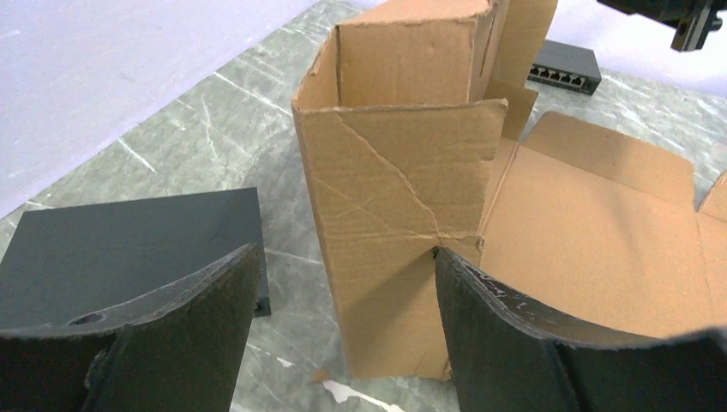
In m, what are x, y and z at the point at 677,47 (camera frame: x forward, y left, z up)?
(0.181, -0.156, 0.080)

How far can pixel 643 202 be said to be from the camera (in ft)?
1.205

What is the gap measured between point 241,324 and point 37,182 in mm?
292

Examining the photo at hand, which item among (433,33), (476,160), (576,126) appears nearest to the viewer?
(476,160)

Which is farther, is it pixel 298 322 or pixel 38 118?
pixel 38 118

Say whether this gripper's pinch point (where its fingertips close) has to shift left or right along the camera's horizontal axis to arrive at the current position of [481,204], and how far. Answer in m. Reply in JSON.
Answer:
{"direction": "right", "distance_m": 0.048}

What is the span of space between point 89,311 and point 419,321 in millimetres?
191

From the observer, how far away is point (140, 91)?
0.369 meters

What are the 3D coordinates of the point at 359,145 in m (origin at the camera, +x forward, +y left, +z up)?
(0.113, 0.001, 0.019)

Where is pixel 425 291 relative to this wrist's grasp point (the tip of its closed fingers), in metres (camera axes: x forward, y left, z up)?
(0.010, -0.033, -0.018)

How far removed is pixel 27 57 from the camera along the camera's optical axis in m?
0.269

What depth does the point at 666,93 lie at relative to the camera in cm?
54.5

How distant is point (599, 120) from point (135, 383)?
551mm

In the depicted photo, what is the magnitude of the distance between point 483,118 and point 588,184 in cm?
33.2

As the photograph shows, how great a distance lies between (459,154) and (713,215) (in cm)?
40.4

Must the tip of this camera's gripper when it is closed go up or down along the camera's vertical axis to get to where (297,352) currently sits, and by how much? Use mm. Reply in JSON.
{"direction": "down", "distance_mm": 74}

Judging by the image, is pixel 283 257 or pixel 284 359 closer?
pixel 284 359

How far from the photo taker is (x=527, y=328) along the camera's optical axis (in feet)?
0.229

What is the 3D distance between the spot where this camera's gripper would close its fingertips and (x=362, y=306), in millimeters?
32

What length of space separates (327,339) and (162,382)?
6.91 inches

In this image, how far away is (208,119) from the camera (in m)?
0.386

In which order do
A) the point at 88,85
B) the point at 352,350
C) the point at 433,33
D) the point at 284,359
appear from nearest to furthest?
the point at 433,33, the point at 352,350, the point at 284,359, the point at 88,85

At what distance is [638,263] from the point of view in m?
0.312

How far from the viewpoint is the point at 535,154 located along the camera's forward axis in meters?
0.401

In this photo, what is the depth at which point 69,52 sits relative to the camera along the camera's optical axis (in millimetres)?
295

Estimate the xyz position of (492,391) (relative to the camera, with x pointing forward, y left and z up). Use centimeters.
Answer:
(8.3, -2.9, -4.1)

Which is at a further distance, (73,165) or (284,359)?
(73,165)
